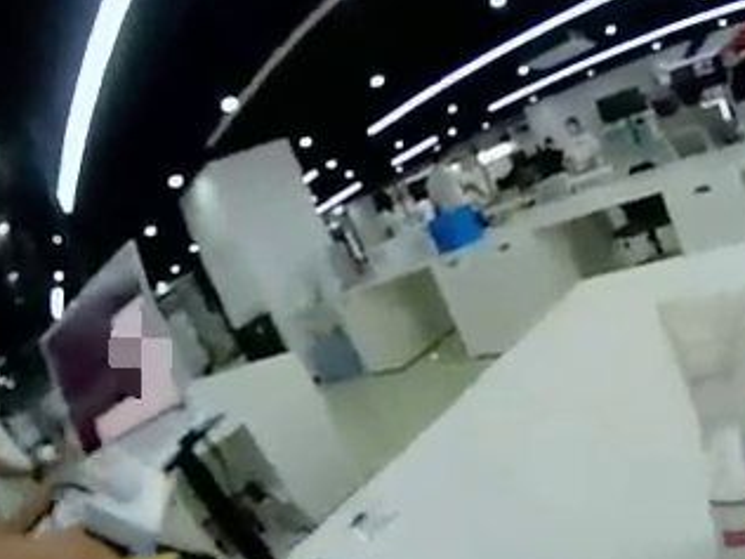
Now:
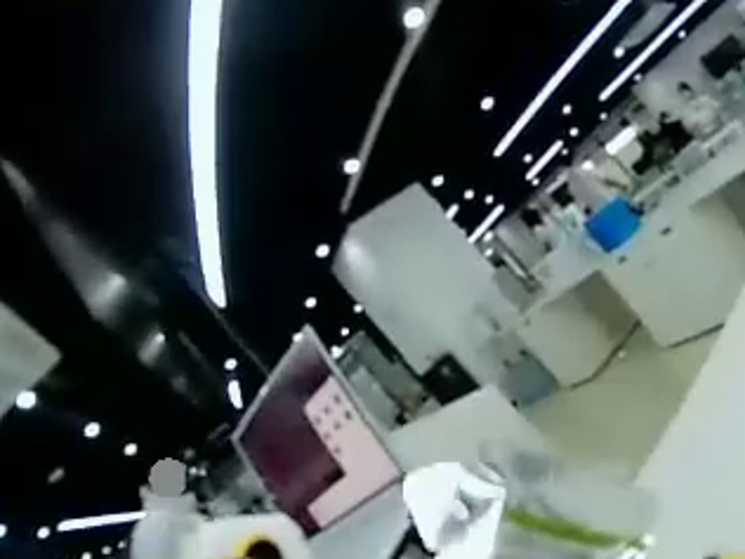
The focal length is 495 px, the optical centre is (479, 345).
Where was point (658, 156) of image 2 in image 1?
[524, 178]
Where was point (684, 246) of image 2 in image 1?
[517, 266]
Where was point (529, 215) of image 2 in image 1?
[382, 199]
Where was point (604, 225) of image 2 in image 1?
[447, 226]
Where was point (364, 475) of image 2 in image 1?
[149, 401]
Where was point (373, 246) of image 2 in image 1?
[225, 190]
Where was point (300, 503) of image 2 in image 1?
[88, 415]
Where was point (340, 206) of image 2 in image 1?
[207, 141]
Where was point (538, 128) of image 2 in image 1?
[419, 119]
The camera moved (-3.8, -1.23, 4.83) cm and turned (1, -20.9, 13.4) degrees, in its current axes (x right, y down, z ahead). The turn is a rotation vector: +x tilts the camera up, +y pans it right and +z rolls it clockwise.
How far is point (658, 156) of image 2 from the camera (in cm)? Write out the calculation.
Match in image 1: (524, 178)
Lens distortion: too large to triangulate
Depth by eye ≈ 493.3 cm
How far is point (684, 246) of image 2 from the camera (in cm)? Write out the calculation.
Match in image 1: (517, 266)
Lens distortion: too large to triangulate
Depth by eye ≈ 248.6 cm
